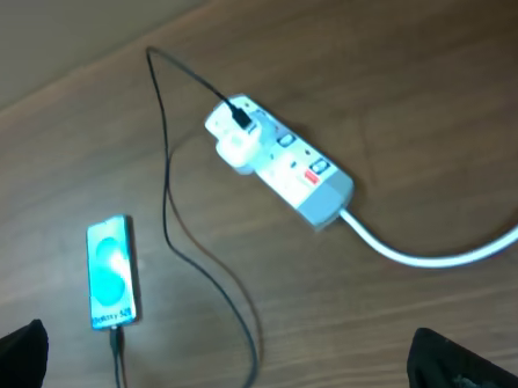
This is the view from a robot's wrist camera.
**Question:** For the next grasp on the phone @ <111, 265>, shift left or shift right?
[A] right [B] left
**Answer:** B

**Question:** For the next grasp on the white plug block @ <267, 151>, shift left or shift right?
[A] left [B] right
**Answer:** B

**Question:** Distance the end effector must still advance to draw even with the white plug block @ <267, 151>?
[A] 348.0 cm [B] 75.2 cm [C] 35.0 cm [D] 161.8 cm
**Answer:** C

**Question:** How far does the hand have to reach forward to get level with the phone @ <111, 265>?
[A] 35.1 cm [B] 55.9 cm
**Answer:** A

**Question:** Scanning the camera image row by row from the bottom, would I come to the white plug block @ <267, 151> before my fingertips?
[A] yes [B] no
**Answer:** B

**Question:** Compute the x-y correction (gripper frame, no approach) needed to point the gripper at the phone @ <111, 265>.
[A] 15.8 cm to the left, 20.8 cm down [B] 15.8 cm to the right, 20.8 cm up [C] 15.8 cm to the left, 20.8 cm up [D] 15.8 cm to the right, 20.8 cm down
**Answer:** A

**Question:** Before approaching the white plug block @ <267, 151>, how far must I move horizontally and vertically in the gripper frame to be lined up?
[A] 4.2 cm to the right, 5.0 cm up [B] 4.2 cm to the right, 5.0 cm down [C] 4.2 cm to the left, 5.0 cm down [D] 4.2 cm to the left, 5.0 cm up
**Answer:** B

